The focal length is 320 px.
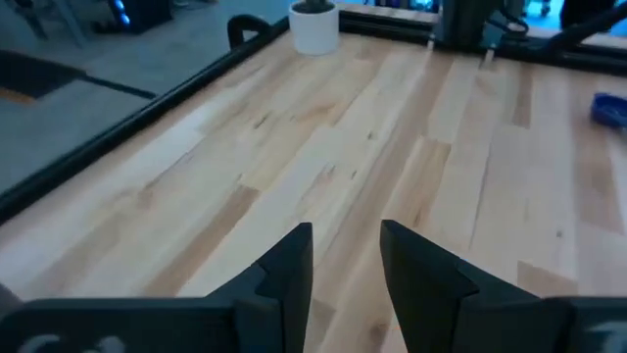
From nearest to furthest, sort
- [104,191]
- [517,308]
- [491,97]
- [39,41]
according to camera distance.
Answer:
[517,308], [104,191], [491,97], [39,41]

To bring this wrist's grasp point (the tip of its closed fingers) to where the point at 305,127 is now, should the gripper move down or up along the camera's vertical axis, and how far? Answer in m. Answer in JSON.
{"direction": "up", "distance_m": 0.096}

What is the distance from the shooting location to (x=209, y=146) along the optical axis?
45.1 centimetres

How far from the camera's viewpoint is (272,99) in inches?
20.99

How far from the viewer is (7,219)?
365 millimetres

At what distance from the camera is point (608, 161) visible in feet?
1.25

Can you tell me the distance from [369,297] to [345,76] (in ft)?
1.36

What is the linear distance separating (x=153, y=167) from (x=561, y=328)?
0.46 m

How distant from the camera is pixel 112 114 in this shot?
6.904ft

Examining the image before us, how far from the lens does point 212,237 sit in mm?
335

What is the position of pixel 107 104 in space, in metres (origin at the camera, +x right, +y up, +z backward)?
(-1.474, 0.532, -2.215)

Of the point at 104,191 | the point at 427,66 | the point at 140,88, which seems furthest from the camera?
the point at 140,88

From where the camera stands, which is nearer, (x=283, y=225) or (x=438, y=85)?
(x=283, y=225)

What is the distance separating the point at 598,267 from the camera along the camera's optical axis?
0.29m

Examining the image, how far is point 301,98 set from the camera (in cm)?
53.0

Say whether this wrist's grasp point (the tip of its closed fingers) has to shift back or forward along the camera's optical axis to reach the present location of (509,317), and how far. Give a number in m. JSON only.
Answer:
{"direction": "back", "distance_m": 0.065}

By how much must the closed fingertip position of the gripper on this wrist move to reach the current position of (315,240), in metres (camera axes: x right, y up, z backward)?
(-0.011, -0.043, -0.216)

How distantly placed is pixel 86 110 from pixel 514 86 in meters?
2.54

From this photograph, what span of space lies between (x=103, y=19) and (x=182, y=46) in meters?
0.97

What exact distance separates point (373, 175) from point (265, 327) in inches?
13.87

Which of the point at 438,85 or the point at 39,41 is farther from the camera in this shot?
the point at 39,41

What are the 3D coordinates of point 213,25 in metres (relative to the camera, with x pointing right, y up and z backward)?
(-1.119, 1.666, -3.413)

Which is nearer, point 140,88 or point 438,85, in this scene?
point 438,85

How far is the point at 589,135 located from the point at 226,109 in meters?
0.52

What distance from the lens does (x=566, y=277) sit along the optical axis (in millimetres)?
281

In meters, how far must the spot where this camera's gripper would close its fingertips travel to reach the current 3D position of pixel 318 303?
0.19

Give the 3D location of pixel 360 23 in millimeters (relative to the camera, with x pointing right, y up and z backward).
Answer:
(98, 352, -708)
